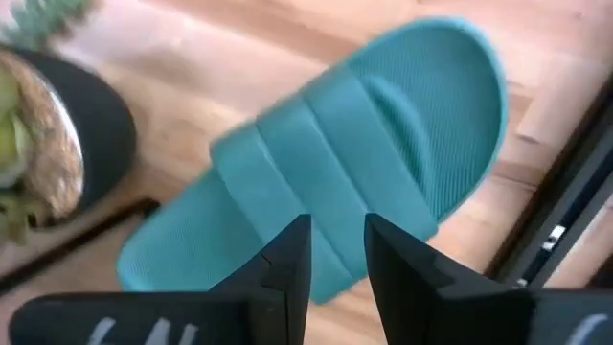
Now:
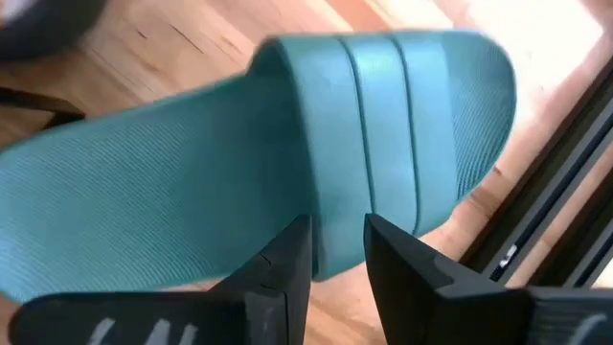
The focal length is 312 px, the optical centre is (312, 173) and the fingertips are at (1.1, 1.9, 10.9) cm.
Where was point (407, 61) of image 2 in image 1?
[318, 111]
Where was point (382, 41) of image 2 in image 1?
[296, 106]
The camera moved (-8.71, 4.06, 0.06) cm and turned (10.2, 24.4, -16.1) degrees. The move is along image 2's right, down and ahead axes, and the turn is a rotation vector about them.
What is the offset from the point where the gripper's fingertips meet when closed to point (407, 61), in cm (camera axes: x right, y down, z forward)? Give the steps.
In image 1: (318, 111)
Lens distortion: small
Corrected for the turn = (318, 111) rotated by (-10.2, -24.4, 16.1) degrees = (191, 150)
Disparity in x = 191 - 407 = -216 px
Pixels from centre = 191 - 312 = -121 px
Depth = (focal length × move right - pixels from centre × move ahead) / disparity = (312 × (-8.71) - (-121) × 0.06) / (-216) = (-2717.52 - (-7.26)) / (-216) = -2710.26 / (-216) = 12.5 cm
Right of the camera = (x - centre x) × depth / focal length = (407 - 312) × 12.5 / 312 = 3.8 cm
Down from the camera = (y - centre y) × depth / focal length = (61 - 173) × 12.5 / 312 = -4.5 cm
Offset = (right, down, depth) - fingertips = (3.8, -4.5, 12.5) - (1.1, 1.9, 10.9) = (2.7, -6.4, 1.6) cm
Is that point where the fingertips would close? no
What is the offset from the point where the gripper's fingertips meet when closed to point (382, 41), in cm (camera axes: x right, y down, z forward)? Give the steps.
In image 1: (296, 106)
Lens distortion: small
Corrected for the turn = (296, 106) rotated by (-10.2, -24.4, 16.1) degrees = (169, 137)
Disparity in x = 169 - 382 = -213 px
Pixels from centre = 169 - 312 = -143 px
Depth = (focal length × move right - pixels from centre × move ahead) / disparity = (312 × (-8.71) - (-143) × 0.06) / (-213) = (-2717.52 - (-8.58)) / (-213) = -2708.94 / (-213) = 12.7 cm
Right of the camera = (x - centre x) × depth / focal length = (382 - 312) × 12.7 / 312 = 2.8 cm
Down from the camera = (y - centre y) × depth / focal length = (41 - 173) × 12.7 / 312 = -5.4 cm
Offset = (right, down, depth) - fingertips = (2.8, -5.4, 12.7) - (1.1, 1.9, 10.9) = (1.7, -7.3, 1.8) cm
Is that point where the fingertips would close? no
